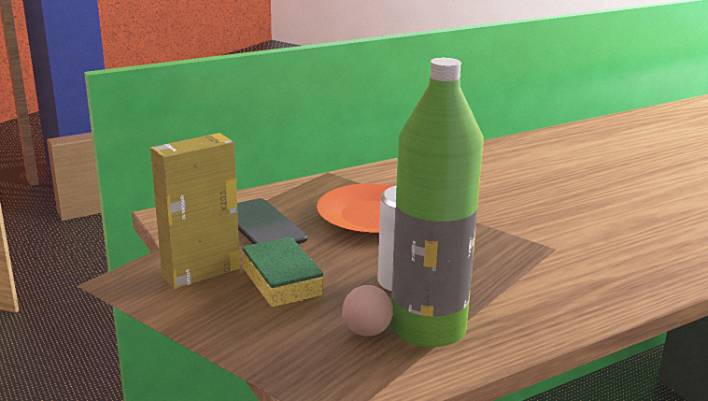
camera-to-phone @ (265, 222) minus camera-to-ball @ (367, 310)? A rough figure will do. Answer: 0.27 m
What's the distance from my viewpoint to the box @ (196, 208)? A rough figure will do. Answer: 0.99 m
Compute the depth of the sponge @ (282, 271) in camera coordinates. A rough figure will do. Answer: 0.99 m
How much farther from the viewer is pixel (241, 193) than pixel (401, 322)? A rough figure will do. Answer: 0.36 m
